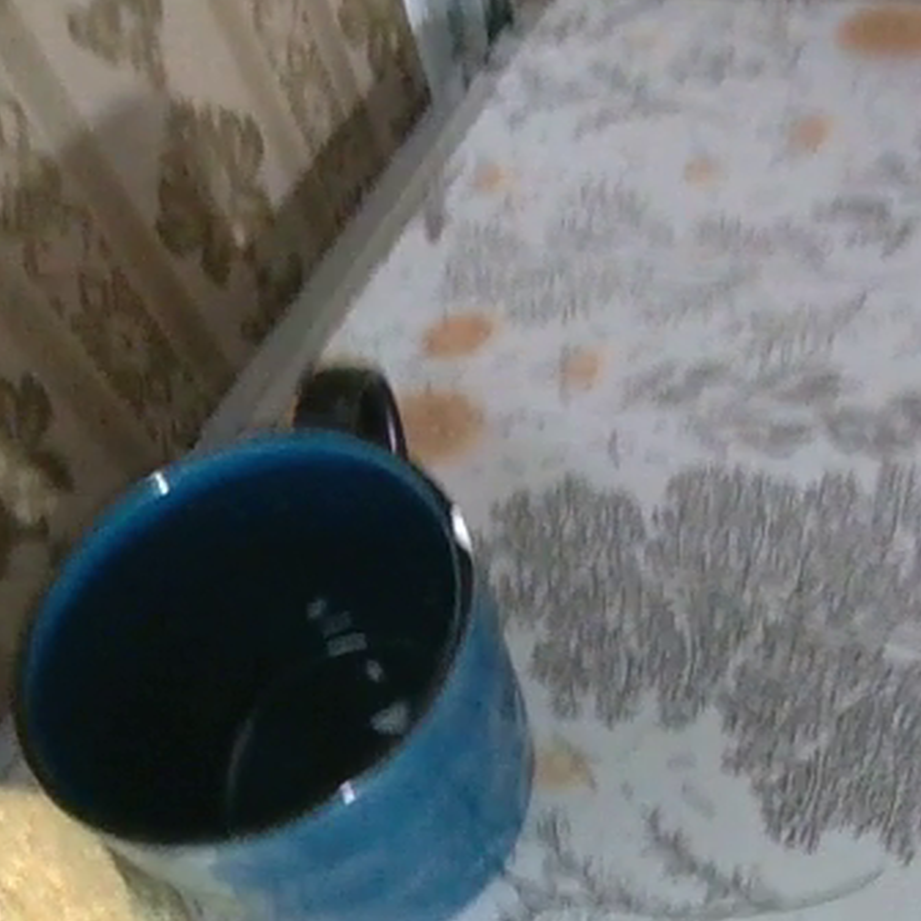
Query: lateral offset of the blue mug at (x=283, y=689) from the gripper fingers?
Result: To line the gripper up with the blue mug at (x=283, y=689), it needs to move 57 mm to the left.
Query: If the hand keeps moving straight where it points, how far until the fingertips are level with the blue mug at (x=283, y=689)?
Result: Counting only the direction the gripper points, the blue mug at (x=283, y=689) is ahead of the jaw tips by 154 mm.
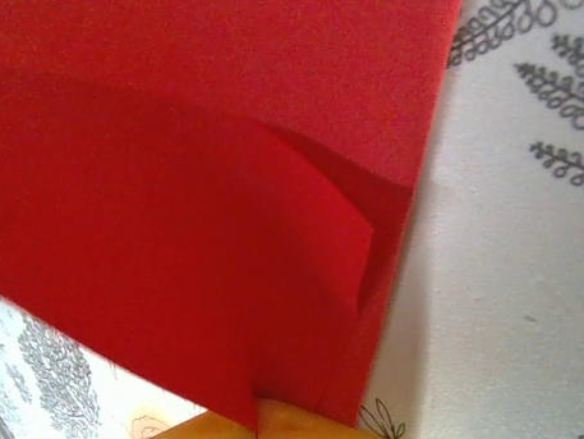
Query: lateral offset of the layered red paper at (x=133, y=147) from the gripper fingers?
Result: To line the gripper up with the layered red paper at (x=133, y=147), it needs to move 21 mm to the left.
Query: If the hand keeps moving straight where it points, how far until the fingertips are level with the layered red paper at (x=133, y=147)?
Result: Counting only the direction the gripper points, the layered red paper at (x=133, y=147) is ahead of the jaw tips by 15 mm.
